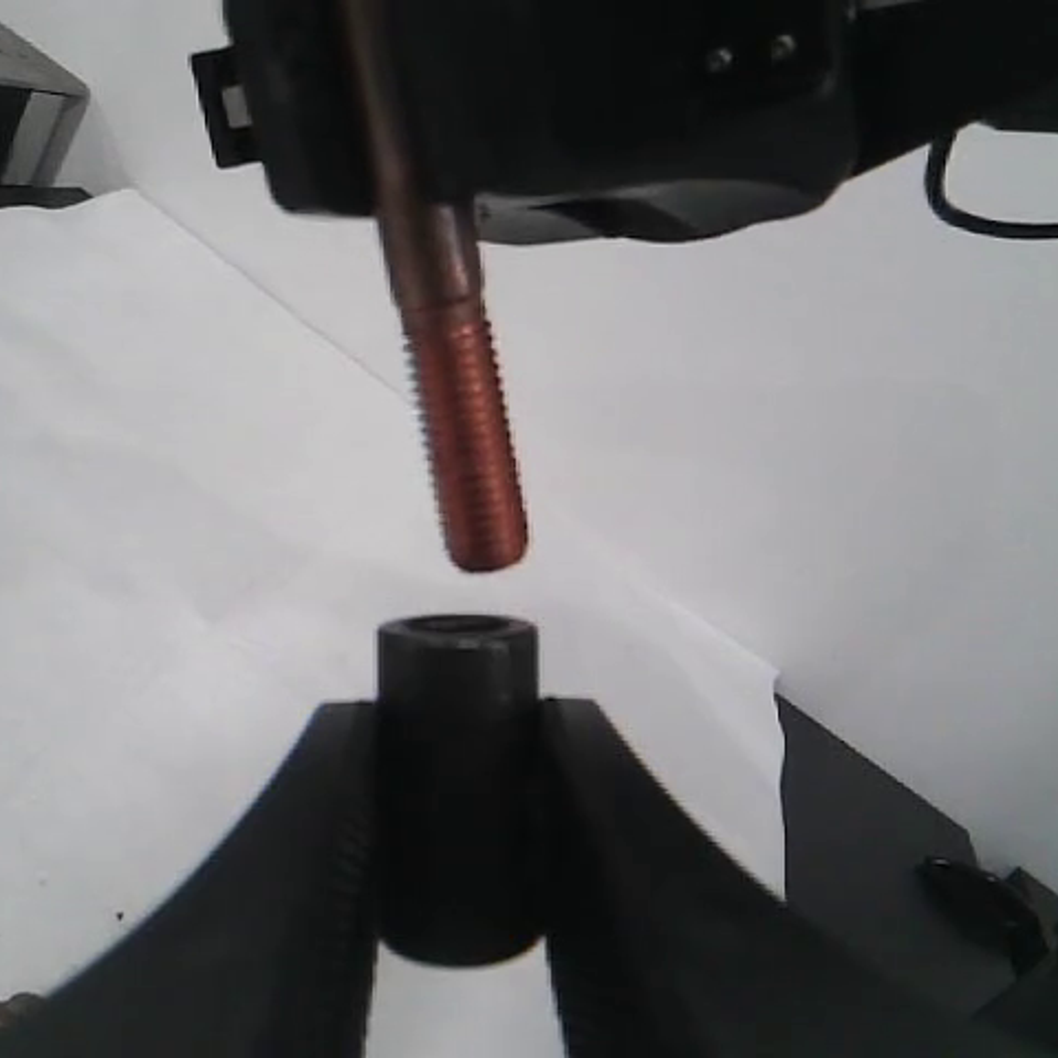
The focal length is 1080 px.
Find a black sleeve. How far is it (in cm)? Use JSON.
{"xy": [455, 664], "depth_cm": 10.7}
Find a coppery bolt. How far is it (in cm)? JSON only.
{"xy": [459, 419], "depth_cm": 10.8}
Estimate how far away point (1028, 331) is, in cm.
65.5
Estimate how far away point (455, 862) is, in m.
0.106
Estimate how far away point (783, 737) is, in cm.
69.9
